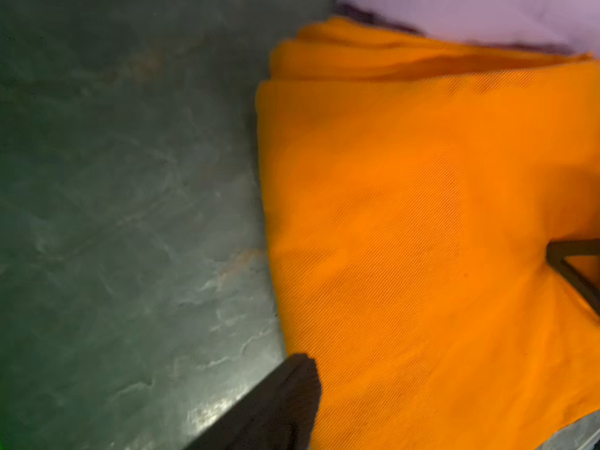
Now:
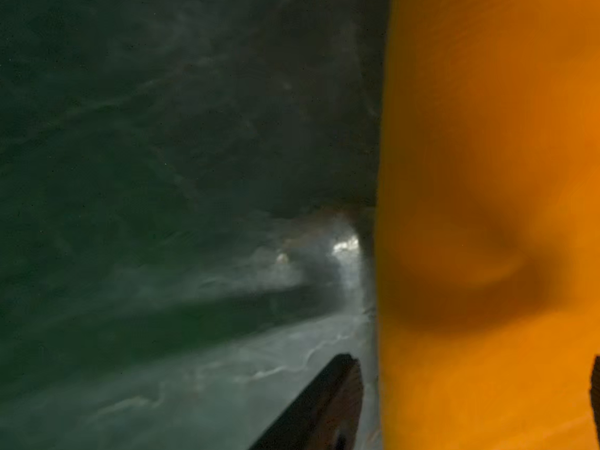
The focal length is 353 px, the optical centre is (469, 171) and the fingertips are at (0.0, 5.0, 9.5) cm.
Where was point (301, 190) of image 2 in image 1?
[229, 245]
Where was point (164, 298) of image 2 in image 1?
[157, 315]
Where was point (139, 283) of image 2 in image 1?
[145, 307]
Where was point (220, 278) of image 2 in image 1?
[188, 300]
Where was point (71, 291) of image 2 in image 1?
[110, 314]
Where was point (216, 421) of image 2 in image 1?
[184, 399]
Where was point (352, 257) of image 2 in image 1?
[262, 281]
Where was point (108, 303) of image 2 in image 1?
[128, 320]
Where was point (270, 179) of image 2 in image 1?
[212, 241]
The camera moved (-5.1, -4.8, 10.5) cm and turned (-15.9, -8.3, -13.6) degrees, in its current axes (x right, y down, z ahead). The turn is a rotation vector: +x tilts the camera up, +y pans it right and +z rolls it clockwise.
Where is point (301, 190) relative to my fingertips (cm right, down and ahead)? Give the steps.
Same point in image 1: (229, 245)
Lens distortion: small
With the camera's turn undone = (229, 245) rotated by (15.9, 8.3, 13.6) degrees = (298, 97)
Shift in y = 97 − 190 = -93 px
Pixels from centre = 97 − 171 = -74 px
Depth = (focal length × move down − pixels from centre × move ahead) / shift = (353 × (-4.8) − (-74) × 10.5) / (-93) = (-1694.4 − (-777)) / (-93) = -917.4 / (-93) = 9.9 cm
Right of the camera = (x − centre x) × depth / focal length = (301 − 469) × 9.9 / 353 = -4.7 cm
Down from the camera = (y − centre y) × depth / focal length = (190 − 171) × 9.9 / 353 = 0.5 cm
Offset = (right, down, depth) − fingertips = (-4.7, 0.5, 9.9) − (0.0, 5.0, 9.5) = (-4.7, -4.5, 0.4) cm
Would closing now pinch that exact spot? no
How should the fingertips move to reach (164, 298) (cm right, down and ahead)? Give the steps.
Same point in image 1: (157, 315)
Lens distortion: small
With the camera's turn undone = (157, 315) rotated by (15.9, 8.3, 13.6) degrees = (238, 142)
Shift in y = 142 − 298 = -156 px
Pixels from centre = 142 − 171 = -29 px
Depth = (focal length × move down − pixels from centre × move ahead) / shift = (353 × (-4.8) − (-29) × 10.5) / (-156) = (-1694.4 − (-304.5)) / (-156) = -1389.9 / (-156) = 8.9 cm
Right of the camera ≈ -7.7 cm
Down from the camera ≈ 3.0 cm
Offset = (right, down, depth) − fingertips = (-7.7, 3.0, 8.9) − (0.0, 5.0, 9.5) = (-7.7, -2.0, -0.6) cm
Would closing now pinch that exact spot? no
